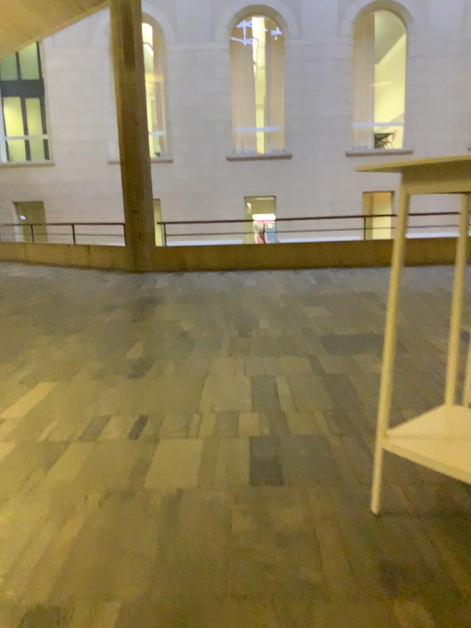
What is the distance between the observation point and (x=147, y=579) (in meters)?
1.54

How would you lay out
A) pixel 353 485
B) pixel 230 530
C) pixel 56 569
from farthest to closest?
pixel 353 485, pixel 230 530, pixel 56 569

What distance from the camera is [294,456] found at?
89.4 inches

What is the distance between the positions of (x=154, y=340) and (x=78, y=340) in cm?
67

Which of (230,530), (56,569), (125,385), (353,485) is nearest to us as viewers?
(56,569)

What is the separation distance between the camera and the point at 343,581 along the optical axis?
1497mm

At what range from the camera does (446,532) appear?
1.72 m

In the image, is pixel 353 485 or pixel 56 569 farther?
pixel 353 485

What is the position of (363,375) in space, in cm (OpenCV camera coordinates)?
(82, 43, 331)

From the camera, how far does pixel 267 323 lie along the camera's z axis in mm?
4848

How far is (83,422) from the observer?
2.72 meters

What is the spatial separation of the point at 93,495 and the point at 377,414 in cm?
112

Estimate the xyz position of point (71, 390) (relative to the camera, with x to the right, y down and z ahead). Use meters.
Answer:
(-1.01, 0.51, 3.23)

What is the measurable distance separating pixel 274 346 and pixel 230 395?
3.63 feet

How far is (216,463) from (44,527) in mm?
723

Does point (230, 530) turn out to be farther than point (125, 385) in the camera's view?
No

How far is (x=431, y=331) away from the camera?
4.14m

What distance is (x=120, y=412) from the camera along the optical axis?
2.84 meters

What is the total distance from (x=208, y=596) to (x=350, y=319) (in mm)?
3732

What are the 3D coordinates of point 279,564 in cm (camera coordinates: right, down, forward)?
(14, 78, 158)

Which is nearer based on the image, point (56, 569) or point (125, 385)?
point (56, 569)

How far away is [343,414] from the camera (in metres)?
2.70

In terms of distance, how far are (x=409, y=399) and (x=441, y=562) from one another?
1397 mm
